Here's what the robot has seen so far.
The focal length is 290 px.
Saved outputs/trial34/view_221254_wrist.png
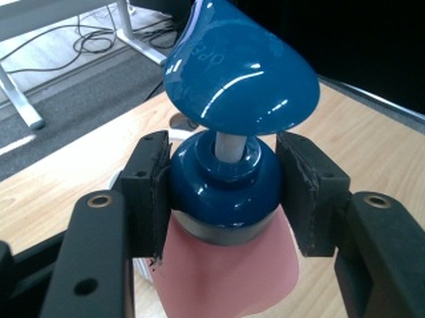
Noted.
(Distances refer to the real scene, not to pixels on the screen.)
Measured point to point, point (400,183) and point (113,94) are 1.42m apart.
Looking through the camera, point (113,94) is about 1.52m away.
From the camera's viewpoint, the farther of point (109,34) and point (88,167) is point (109,34).
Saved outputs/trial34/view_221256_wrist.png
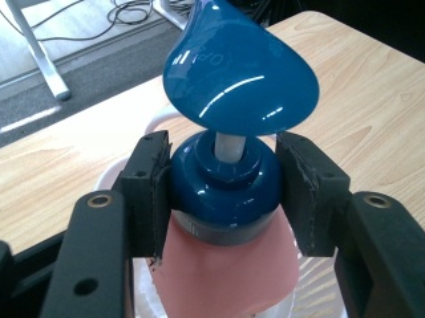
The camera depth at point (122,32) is 1.61m.
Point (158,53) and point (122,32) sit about 0.31m from each other.
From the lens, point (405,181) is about 0.27m away.
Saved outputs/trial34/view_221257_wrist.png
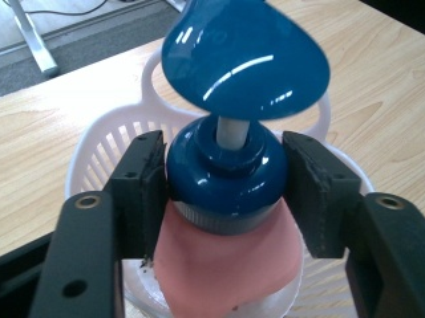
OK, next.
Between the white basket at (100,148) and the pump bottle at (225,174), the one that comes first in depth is the pump bottle.
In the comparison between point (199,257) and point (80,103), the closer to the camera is point (199,257).
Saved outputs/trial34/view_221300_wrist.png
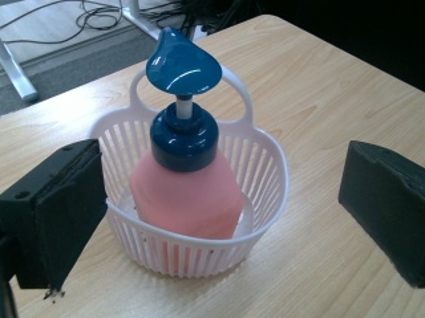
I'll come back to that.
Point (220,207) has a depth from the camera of 0.18m.
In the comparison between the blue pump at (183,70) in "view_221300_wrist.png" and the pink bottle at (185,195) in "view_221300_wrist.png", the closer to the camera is the blue pump.
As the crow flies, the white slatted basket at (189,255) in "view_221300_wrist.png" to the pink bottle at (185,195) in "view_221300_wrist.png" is 0.04m.
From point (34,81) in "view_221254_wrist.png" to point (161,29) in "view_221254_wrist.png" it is 0.86m.
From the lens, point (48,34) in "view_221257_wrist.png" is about 1.40m away.
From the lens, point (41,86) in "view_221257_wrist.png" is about 0.29m away.
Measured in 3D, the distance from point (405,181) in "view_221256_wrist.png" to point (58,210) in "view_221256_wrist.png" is 0.32m.
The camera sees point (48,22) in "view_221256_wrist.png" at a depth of 1.70m.
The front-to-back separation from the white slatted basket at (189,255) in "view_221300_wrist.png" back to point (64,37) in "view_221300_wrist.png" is 1.43m.
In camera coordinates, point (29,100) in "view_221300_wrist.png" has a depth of 1.26m.
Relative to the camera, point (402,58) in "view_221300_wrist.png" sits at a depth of 0.94m.
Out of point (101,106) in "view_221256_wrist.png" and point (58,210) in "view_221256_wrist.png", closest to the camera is point (58,210) in "view_221256_wrist.png".
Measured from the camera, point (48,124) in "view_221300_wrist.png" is 0.33m away.
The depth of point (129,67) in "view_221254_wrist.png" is 1.66m.
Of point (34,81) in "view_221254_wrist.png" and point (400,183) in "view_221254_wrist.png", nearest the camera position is point (400,183) in "view_221254_wrist.png".
